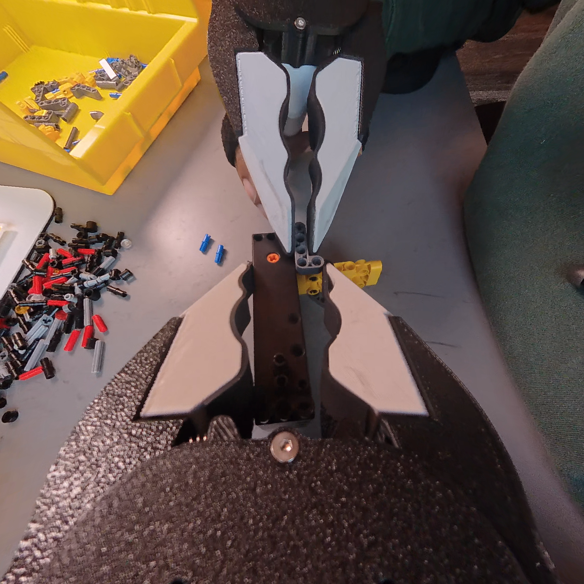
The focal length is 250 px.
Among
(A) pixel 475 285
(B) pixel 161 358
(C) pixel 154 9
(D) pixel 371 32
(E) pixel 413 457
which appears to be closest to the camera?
(E) pixel 413 457

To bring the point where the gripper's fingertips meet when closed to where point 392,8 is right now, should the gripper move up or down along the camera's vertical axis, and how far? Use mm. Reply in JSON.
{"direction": "up", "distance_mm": 214}

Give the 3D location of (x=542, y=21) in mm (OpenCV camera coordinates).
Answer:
(1458, -1578, 1428)

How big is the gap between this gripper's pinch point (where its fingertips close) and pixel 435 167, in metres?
0.190

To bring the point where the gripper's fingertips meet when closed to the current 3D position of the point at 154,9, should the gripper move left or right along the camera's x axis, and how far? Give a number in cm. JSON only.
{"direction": "left", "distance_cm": 14.2}

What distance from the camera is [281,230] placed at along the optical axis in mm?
134

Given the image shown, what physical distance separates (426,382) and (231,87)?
0.508 feet

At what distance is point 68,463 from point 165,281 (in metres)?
0.170

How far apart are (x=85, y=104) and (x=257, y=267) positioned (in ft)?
1.085

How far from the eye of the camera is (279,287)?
132 mm

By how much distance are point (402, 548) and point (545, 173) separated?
0.215 meters

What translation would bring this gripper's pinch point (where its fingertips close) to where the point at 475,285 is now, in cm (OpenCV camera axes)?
(14.4, 0.9, 4.0)

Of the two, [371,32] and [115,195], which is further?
[115,195]

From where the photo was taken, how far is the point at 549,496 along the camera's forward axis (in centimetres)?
14.3

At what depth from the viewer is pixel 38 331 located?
0.624 feet

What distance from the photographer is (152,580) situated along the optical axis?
0.036 m

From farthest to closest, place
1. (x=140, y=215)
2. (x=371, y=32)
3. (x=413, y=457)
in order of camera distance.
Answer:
(x=140, y=215), (x=371, y=32), (x=413, y=457)

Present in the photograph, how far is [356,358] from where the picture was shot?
7.8cm

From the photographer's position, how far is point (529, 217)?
164 millimetres

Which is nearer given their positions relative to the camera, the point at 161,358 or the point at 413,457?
the point at 413,457

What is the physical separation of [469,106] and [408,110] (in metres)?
0.063

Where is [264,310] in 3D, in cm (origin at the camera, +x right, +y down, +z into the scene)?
(-1.4, 0.9, 12.6)

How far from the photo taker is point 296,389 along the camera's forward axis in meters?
0.106

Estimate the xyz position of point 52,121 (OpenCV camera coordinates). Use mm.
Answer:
(-262, -187, 268)

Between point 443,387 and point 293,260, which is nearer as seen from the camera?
point 443,387

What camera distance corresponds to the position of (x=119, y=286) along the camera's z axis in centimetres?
20.5

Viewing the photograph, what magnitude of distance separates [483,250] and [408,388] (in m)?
0.177
